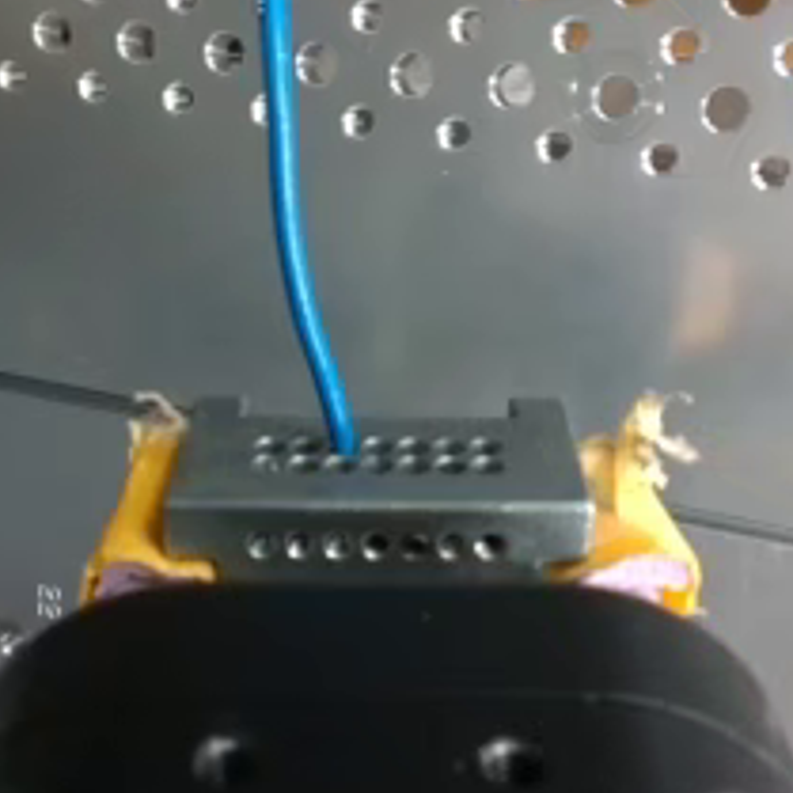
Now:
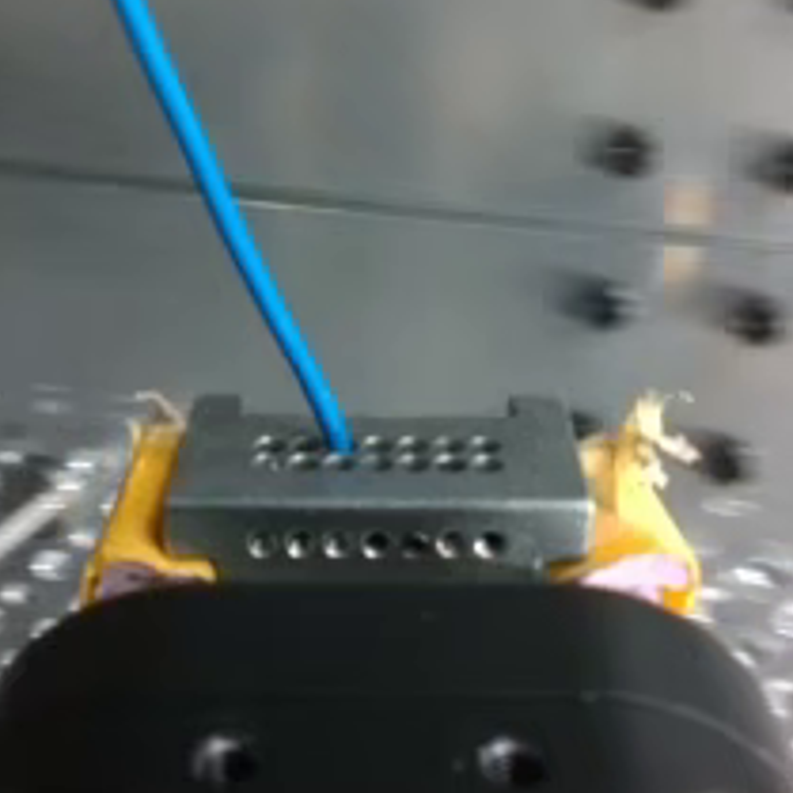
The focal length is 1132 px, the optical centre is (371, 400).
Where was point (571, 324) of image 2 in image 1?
out of view
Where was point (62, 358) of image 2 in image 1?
hidden
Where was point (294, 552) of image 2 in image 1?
moved
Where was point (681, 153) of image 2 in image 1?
out of view
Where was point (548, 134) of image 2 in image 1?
out of view
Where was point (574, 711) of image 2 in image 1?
on the gripper
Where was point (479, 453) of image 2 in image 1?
on the gripper
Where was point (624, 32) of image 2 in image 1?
out of view
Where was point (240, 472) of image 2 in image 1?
on the gripper
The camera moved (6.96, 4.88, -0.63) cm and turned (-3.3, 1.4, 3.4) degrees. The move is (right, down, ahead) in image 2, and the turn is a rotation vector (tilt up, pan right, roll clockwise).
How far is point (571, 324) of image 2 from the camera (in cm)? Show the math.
In image 1: out of view, so can't triangulate
Estimated depth ~ 23.6 cm
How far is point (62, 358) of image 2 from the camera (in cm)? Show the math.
In image 1: hidden, so can't triangulate
Estimated depth ~ 27.0 cm
